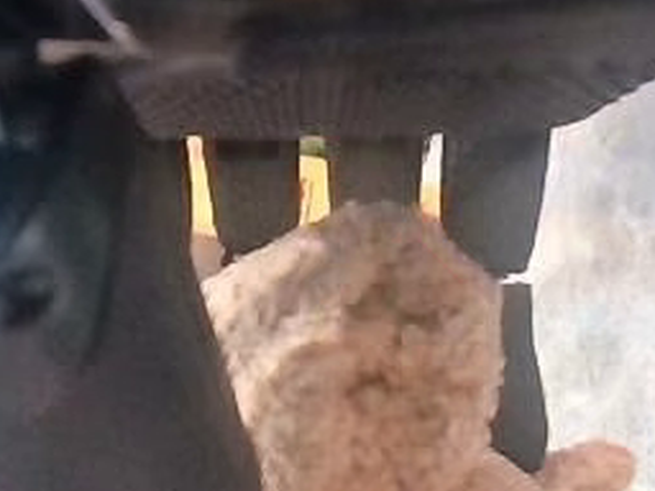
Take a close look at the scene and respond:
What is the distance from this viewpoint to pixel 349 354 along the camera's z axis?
0.09 meters

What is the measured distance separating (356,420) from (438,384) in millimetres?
11

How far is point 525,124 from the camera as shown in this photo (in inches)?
3.17

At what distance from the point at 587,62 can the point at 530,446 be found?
0.08 meters

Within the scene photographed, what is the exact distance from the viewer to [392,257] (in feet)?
0.30

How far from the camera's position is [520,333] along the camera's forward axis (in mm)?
124

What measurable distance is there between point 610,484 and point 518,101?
8.0 centimetres

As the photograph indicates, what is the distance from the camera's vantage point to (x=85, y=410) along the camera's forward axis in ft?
0.19

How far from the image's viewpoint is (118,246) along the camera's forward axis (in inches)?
2.39

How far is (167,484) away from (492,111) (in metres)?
0.05

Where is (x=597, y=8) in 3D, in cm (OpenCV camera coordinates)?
(1.9, -1.6, 5.7)

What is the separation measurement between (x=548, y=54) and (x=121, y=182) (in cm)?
3.4

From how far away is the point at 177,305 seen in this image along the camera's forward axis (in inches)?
2.64

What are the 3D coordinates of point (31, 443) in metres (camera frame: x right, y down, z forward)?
(-0.023, 0.015, 0.058)

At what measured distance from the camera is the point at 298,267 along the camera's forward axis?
9.1 centimetres

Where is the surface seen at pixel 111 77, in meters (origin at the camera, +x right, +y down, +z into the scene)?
(-0.017, -0.013, 0.063)

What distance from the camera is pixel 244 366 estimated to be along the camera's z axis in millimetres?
88
